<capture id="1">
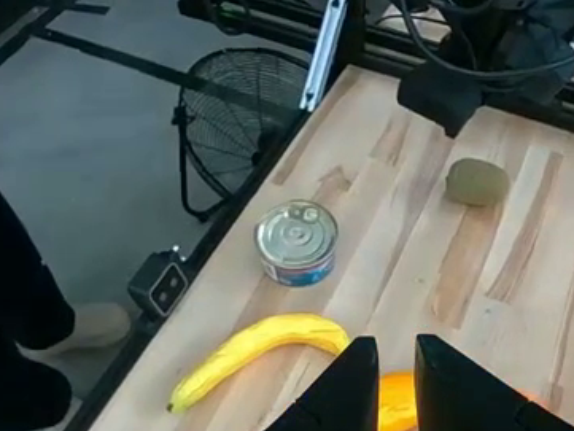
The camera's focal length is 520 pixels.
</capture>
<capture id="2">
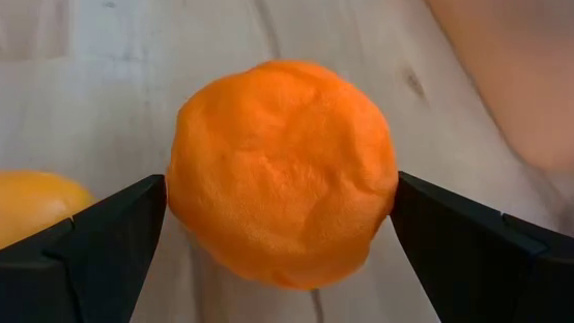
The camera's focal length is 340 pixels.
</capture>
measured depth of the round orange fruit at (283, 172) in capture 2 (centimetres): 8.8
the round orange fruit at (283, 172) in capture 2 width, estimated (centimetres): 6.1
